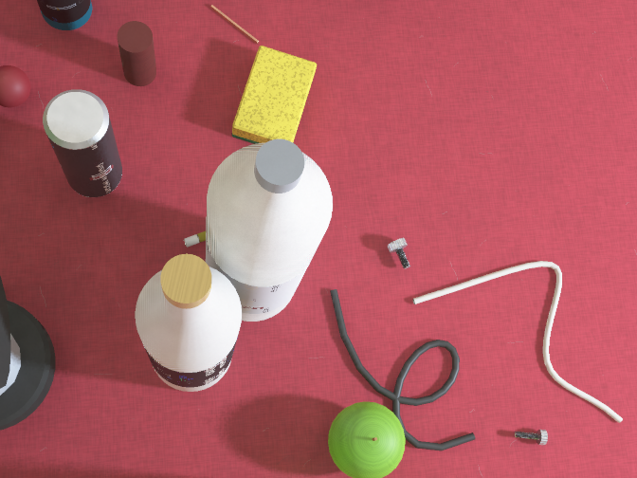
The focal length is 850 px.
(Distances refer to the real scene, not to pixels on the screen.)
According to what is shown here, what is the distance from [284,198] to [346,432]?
0.905 ft

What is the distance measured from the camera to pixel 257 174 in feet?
1.714

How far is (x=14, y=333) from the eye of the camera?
740 mm

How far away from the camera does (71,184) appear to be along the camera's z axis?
79.5cm

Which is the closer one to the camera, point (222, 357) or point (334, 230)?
point (222, 357)

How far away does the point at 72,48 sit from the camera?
0.854 metres

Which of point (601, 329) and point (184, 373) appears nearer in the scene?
point (184, 373)

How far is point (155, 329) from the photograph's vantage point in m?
0.581

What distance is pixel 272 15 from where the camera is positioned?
0.894m

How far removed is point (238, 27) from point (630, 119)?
0.429 m

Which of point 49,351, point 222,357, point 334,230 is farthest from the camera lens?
point 334,230

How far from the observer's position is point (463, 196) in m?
0.868

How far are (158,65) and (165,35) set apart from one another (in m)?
0.035

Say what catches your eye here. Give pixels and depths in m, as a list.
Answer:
- bottle (265, 223): 0.555 m
- can (83, 141): 0.691 m
- bolt (399, 250): 0.830 m

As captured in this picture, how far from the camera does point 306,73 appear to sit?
2.791 ft

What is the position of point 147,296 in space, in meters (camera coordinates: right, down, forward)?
(-0.119, 0.040, 0.593)

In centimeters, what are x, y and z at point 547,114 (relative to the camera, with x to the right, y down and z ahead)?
(24.3, -13.2, 90.6)

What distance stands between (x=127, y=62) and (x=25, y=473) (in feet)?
1.263
